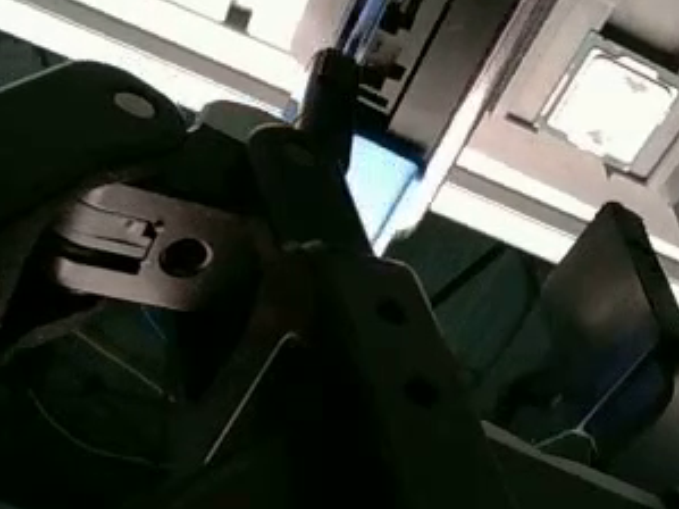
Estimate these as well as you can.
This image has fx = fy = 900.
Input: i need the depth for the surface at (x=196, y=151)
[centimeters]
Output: 11.0 cm
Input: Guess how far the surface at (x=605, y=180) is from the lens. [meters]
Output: 0.312 m
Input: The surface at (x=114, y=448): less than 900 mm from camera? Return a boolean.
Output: False
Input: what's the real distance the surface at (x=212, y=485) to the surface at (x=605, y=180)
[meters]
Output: 0.264 m
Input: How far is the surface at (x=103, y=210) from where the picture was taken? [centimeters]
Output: 9.9 cm
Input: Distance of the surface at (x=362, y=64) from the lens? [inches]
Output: 6.0 in
